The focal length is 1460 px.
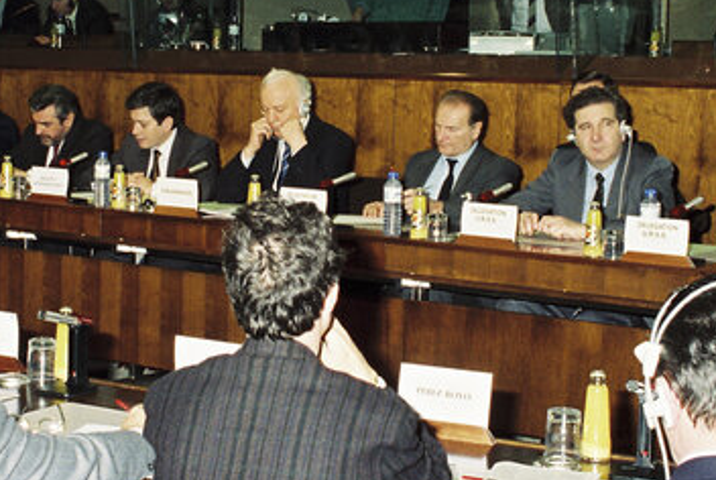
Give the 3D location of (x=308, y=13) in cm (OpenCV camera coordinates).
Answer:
(-29, -131, 844)

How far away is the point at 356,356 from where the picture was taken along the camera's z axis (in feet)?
9.23

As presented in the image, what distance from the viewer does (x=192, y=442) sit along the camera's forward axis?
80.3 inches

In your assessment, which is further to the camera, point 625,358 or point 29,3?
point 29,3

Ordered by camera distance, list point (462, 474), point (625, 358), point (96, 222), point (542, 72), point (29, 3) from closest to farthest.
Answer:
1. point (462, 474)
2. point (625, 358)
3. point (96, 222)
4. point (542, 72)
5. point (29, 3)

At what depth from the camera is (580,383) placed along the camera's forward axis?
447cm

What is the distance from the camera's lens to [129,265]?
17.6 ft

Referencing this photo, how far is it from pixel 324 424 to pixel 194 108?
5761mm

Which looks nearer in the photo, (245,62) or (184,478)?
(184,478)

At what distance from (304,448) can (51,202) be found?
384 centimetres

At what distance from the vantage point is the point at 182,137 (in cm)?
649

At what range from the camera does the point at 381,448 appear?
79.2 inches

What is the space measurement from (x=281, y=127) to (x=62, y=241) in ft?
3.64

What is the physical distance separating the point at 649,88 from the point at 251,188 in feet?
6.37

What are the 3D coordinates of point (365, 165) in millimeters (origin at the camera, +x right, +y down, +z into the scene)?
(33, -366, 7212)

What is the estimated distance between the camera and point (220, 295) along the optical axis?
16.7 feet

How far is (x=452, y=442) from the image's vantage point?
2.92 m

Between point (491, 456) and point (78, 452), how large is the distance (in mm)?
906

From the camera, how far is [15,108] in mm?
8327

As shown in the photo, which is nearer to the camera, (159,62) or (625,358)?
(625,358)

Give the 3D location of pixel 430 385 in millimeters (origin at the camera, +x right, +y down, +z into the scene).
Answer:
(146, 297, 2989)

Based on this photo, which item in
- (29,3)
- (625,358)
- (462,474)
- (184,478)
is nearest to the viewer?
(184,478)

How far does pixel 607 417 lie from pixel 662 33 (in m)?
4.07
